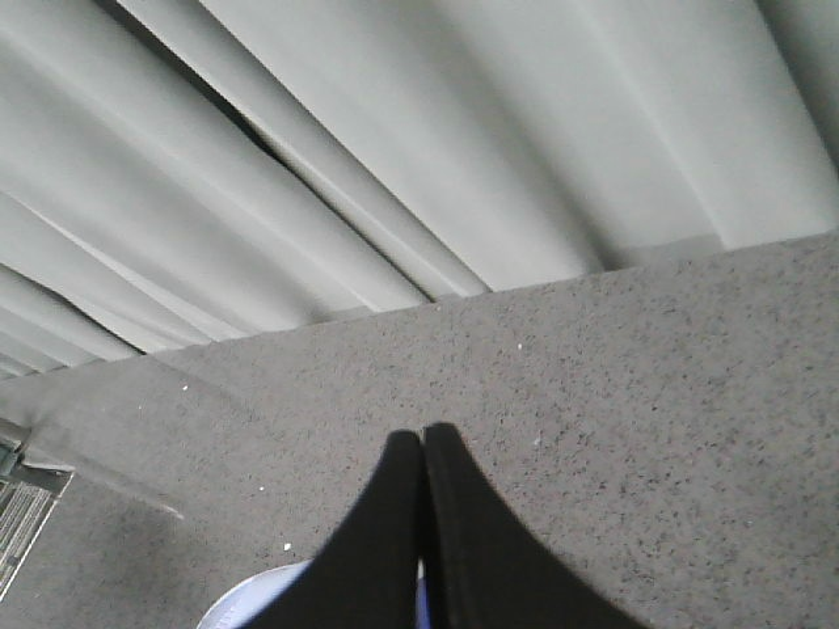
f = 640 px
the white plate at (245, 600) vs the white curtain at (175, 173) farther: the white curtain
